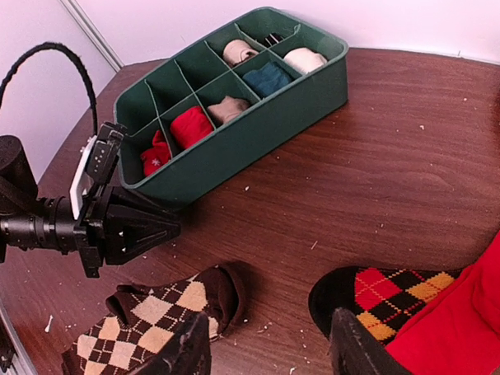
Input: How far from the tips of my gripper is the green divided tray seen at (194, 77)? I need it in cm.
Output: 42.3
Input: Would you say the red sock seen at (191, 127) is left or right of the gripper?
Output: left
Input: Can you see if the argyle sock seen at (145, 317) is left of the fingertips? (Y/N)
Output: Y
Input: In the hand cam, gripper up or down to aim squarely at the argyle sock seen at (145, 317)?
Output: down
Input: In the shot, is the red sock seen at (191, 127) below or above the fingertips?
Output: above
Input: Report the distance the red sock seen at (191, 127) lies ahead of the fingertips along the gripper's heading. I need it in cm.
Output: 27.8
